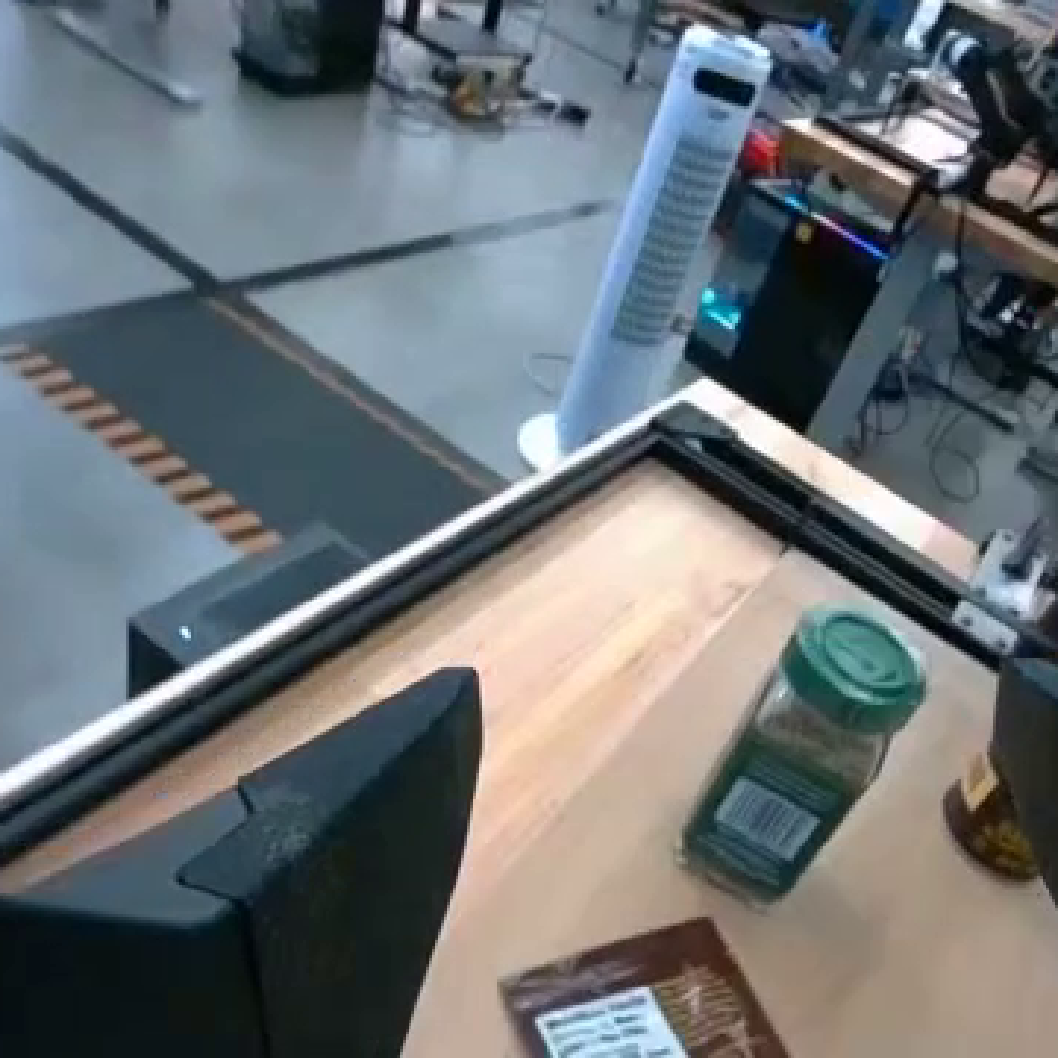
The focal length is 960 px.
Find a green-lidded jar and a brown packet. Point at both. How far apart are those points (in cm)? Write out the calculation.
Green-lidded jar: pixel (844, 689), depth ~ 27.9 cm
Brown packet: pixel (648, 997), depth ~ 29.4 cm
Offset in the image plane ~ 11.4 cm
Depth offset = 29.4 - 27.9 = 1.5 cm
Distance = sqrt(offset in the image plane**2 + depth offset**2) = sqrt(11.4**2 + 1.5**2) = 11.5 cm
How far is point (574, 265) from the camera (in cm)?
319.0
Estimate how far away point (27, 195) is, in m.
2.39
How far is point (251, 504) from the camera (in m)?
1.78
